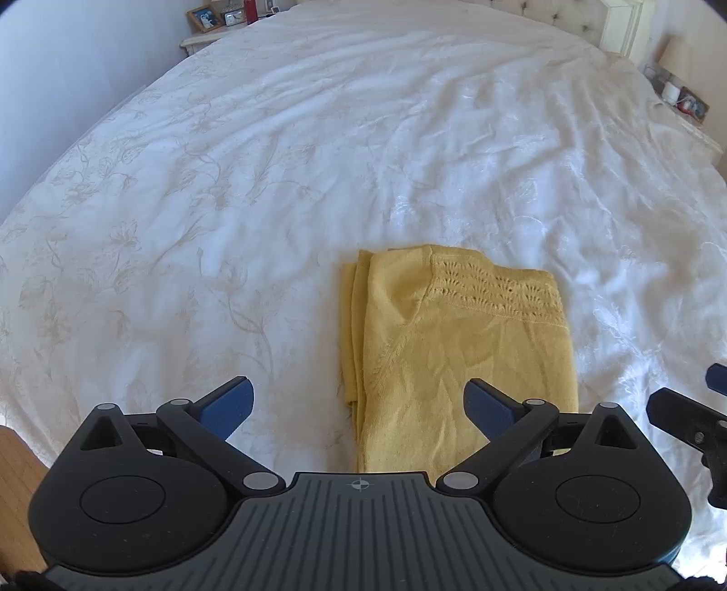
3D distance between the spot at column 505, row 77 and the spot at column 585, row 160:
30.0 centimeters
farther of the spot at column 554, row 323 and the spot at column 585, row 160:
The spot at column 585, row 160
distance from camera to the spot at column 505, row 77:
56.8 centimeters
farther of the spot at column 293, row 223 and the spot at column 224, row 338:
The spot at column 293, row 223
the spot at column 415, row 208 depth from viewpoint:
36.9 centimeters
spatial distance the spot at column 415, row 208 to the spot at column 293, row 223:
13.8 centimeters
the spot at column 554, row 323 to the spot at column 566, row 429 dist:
20.9 centimeters
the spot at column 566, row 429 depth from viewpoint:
8.1 centimeters
